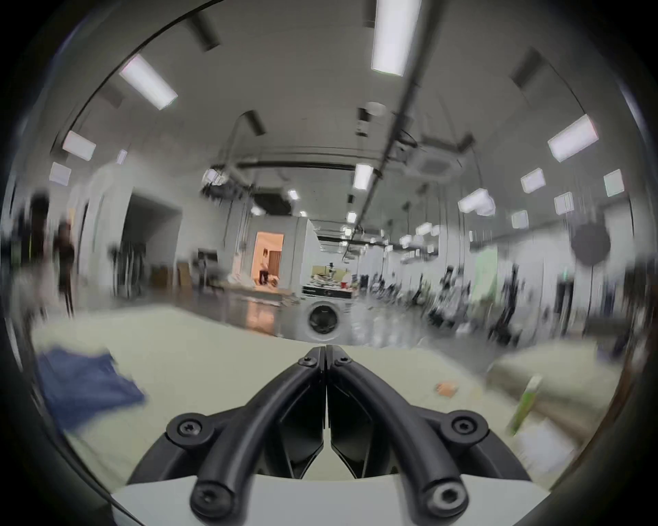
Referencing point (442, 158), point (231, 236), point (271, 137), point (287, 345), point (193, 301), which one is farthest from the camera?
point (231, 236)

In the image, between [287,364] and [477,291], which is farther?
[477,291]

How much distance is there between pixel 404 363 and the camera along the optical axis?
3.010 feet

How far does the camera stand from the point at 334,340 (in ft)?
7.142

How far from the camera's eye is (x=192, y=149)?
559.6 centimetres

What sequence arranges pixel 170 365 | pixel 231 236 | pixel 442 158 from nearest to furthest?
pixel 170 365 < pixel 442 158 < pixel 231 236

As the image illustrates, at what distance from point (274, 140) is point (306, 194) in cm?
370.4

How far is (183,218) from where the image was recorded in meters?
4.632

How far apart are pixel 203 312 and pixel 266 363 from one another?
3144 millimetres

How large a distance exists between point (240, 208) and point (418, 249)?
7940 millimetres

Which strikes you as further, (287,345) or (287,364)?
(287,345)

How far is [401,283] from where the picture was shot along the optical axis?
8.503 m

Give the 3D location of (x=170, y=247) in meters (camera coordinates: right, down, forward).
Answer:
(-4.646, -0.484, 4.464)

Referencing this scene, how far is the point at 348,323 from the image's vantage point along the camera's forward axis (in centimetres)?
220.2

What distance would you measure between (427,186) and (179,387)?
9463mm

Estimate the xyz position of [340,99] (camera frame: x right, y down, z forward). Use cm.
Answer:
(29.5, -417.1, 381.1)

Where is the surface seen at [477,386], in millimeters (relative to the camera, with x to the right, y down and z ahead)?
(672, 559, 597)

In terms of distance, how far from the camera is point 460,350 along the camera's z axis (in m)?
2.581

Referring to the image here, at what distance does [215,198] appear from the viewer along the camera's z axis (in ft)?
20.310

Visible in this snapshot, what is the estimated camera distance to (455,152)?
2.771 m

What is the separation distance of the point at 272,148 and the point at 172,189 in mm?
3731

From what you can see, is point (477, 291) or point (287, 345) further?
point (477, 291)

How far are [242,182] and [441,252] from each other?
292.06 inches
